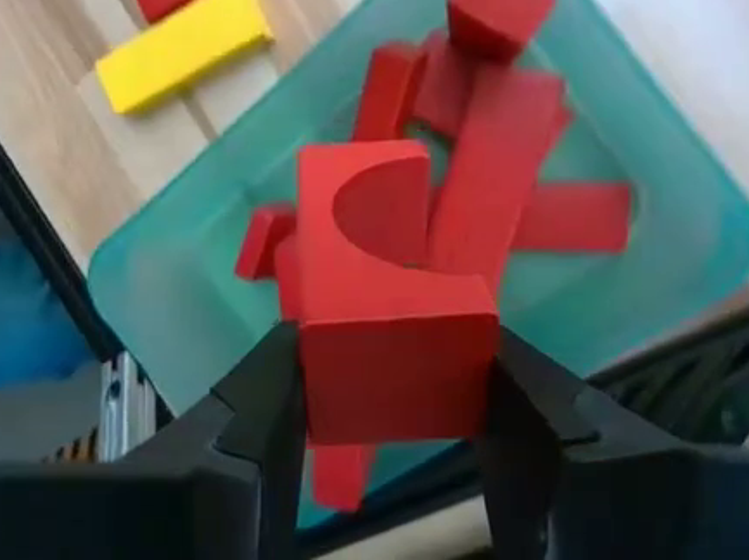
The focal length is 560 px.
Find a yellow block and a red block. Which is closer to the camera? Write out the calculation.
Yellow block: at (220, 26), depth: about 22.5 cm
Red block: at (396, 324), depth: about 8.1 cm
Compare the depths: 8.1 < 22.5
Closer: red block
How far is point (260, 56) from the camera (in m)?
0.237
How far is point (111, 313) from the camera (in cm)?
20.7
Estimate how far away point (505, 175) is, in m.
0.181
